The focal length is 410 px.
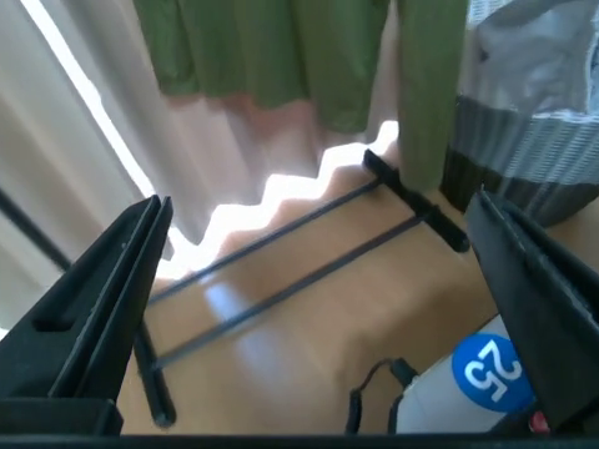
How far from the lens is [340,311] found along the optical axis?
2.934 ft

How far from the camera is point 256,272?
0.978 m

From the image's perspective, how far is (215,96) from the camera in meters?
0.716

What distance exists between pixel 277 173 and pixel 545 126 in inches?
23.97

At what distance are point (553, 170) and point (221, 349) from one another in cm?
76.2

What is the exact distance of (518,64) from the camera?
65.8cm

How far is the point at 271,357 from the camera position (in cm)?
85.2

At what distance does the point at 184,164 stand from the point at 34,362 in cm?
85.3

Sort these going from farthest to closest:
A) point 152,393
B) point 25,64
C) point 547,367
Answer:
1. point 152,393
2. point 25,64
3. point 547,367

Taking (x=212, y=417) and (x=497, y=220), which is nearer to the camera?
(x=497, y=220)

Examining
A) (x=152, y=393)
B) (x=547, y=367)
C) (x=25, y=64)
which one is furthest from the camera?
(x=152, y=393)

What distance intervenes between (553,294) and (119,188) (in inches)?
33.24

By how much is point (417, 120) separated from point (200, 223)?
0.608 meters

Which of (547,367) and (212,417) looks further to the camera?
(212,417)

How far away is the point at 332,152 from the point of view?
1129mm

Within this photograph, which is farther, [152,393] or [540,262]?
[152,393]

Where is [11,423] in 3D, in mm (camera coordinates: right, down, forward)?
(-56, 39, 77)

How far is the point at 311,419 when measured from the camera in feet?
2.523

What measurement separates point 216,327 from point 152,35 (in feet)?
1.941

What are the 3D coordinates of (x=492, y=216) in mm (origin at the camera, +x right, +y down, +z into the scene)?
(69, -3, 150)

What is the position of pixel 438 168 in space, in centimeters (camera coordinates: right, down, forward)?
(23.0, -9.3, 68.8)

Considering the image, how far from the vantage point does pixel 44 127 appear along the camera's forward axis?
27.86 inches

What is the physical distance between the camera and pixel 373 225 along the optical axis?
1.021 metres
